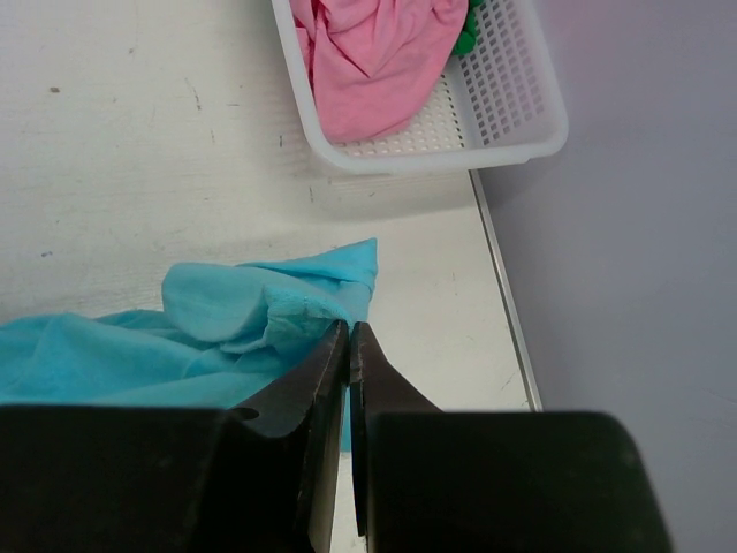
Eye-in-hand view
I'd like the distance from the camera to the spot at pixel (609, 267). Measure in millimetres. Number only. 428
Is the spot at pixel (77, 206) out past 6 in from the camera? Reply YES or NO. YES
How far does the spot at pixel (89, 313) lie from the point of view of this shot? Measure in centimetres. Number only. 35.3
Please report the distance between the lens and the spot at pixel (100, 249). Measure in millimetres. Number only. 364
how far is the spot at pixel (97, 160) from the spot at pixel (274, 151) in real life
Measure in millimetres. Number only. 151
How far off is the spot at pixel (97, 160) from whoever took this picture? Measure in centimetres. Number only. 37.5
